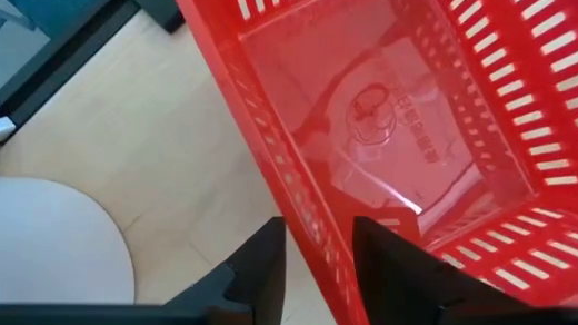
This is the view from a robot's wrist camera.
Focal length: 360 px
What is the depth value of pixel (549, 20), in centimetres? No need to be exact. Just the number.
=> 12
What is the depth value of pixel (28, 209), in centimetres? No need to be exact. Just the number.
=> 12
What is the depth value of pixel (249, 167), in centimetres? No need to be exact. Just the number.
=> 16
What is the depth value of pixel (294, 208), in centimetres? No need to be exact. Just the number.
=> 10
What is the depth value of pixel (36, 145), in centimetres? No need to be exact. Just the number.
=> 15
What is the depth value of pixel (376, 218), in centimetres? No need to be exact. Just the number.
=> 15
